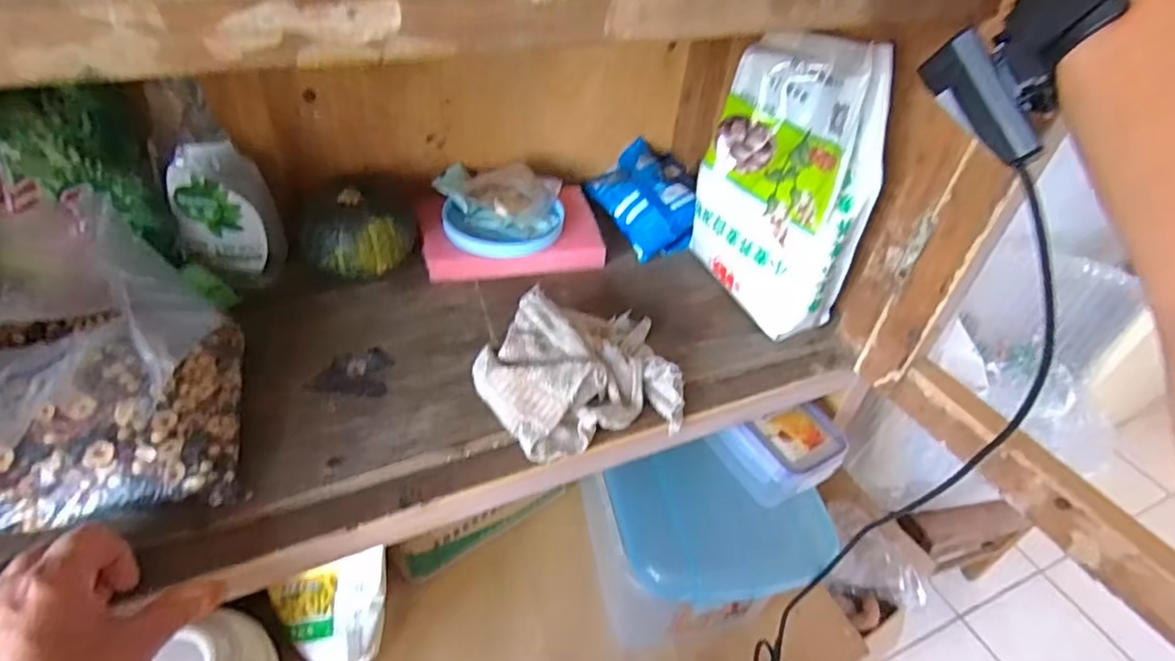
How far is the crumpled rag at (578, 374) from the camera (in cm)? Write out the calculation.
Opposite edges: (471, 377), (683, 377)
Real size ≈ 16.9 cm
Size in pixels = 683 - 471 = 212 px
Focal length ≈ 600 px
Depth = focal length * real size / size in pixels = 600 * 16.9 / 212 = 47.8 cm
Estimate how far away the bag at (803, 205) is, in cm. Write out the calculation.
Opposite edges: (884, 43), (771, 339)
Real size ≈ 28.4 cm
Size in pixels = sqrt((884 - 771)^2 + (339 - 43)^2) = 317 px
Depth = focal length * real size / size in pixels = 600 * 28.4 / 317 = 53.8 cm
